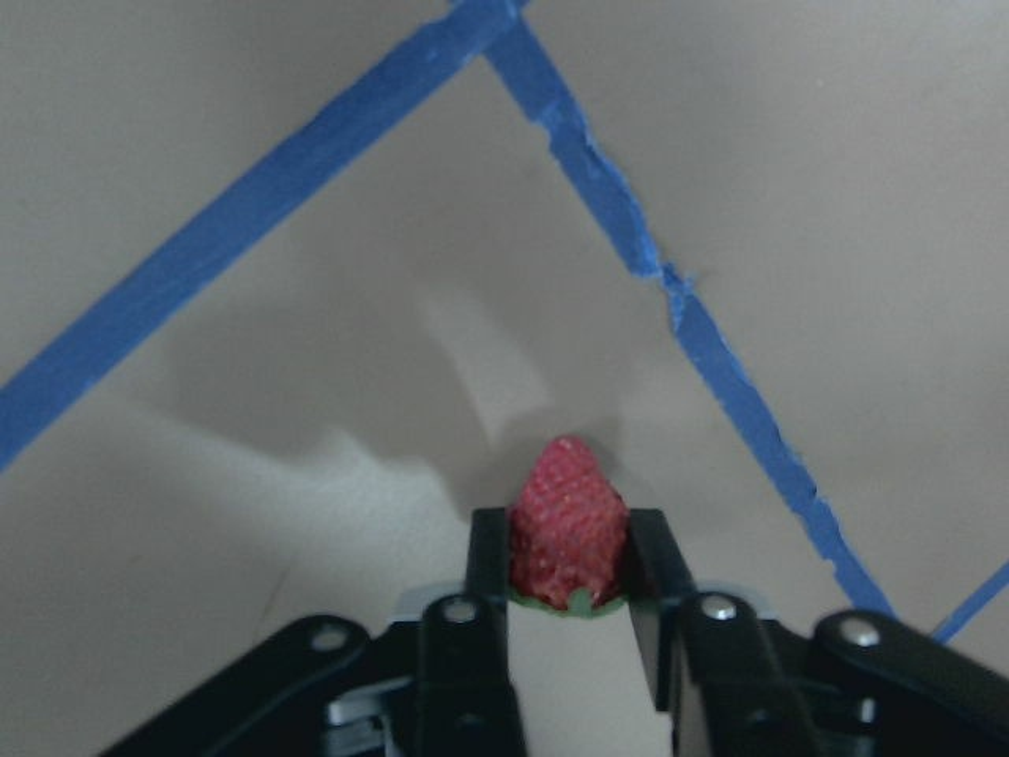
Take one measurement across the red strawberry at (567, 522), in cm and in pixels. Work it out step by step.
Real size: about 2.3 cm
Edge pixels: (511, 522), (626, 522)
Apparent size = 626 - 511 = 115 px
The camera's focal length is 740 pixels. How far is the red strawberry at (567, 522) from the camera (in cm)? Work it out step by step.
Distance = focal length * real size / apparent size = 740 * 2.3 / 115 = 14.8 cm
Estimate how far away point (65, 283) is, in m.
0.122
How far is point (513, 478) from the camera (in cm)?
16.5
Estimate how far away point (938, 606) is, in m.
0.238
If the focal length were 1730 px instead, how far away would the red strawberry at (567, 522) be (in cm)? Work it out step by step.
Distance = focal length * real size / apparent size = 1730 * 2.3 / 115 = 34.6 cm
